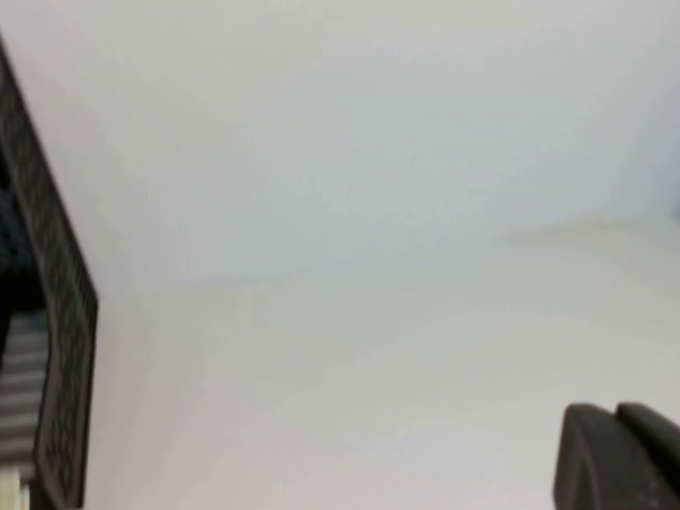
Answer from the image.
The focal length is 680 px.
Looking at this photo, what's the depth of the stand at [47, 313] (m)?
=> Roughly 0.453 m
Which would the camera see as farther away: the spot at [33, 194] or the spot at [465, 91]?
=> The spot at [465, 91]
Estimate how far from the lens the spot at [288, 182] is. (Unit: m)
=> Roughly 0.596 m
In this picture, how far from the camera is the spot at [528, 234] (m)?
=> Roughly 0.704 m
